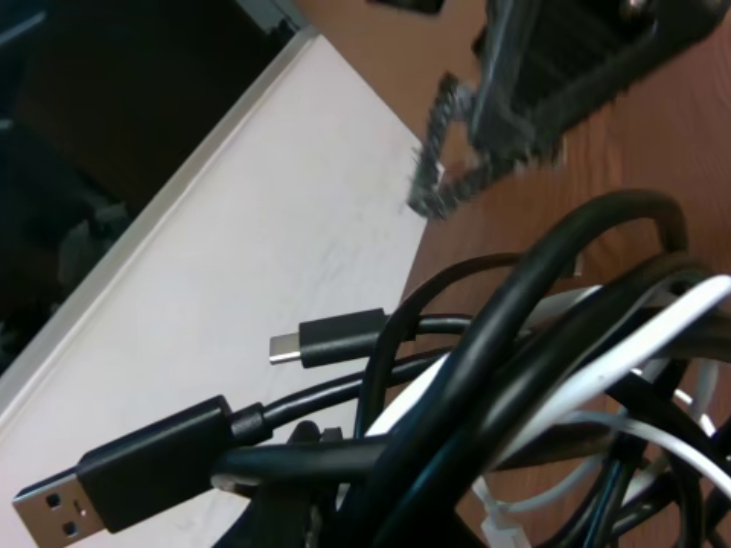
Pick the farther one: the spot at <398, 248> or the spot at <206, 160>. -> spot at <398, 248>
Which of the spot at <218, 525> and the spot at <210, 57> is the camera farther from? -> spot at <210, 57>
Depth of the spot at <76, 458> from the viewer, in cm? Digits only. -> 44.0
What's the spatial distance between the spot at <398, 248> and the spot at <311, 116>, in cm? Digits only. -> 26.0
How far is the spot at <311, 116> from where the picture was taken, in cm? Digits only. -> 79.5
Give an estimate of the distance between the spot at <206, 160> and the spot at <218, 525>. Use cm. Digits only. -> 43.8
Depth of the spot at <539, 186> from the viewer, in cm? Digits only. -> 75.4
How far is the spot at <210, 57> located from the spot at <539, 186>, in cm? Digits only. -> 60.1
